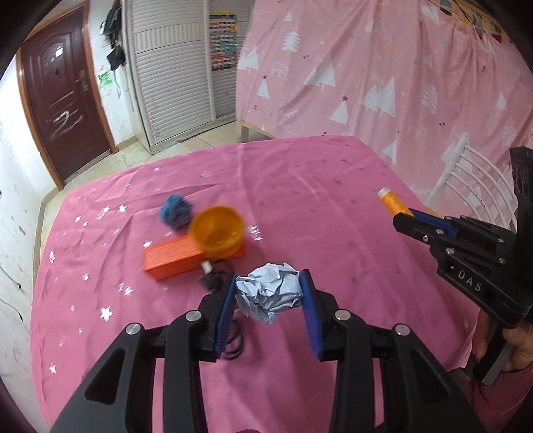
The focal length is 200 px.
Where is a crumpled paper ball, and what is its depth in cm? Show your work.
Location: (268, 295)
Edges: (258, 267), (279, 313)
Size in the image = sqrt((279 - 258)^2 + (313 - 267)^2) = 51 px
Actual size ≈ 2.9 cm
Depth = focal length * actual size / size in the image = 200 * 2.9 / 51 = 11.4 cm
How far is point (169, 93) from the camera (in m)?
1.40
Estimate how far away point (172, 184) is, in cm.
24.7
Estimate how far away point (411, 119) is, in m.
0.73
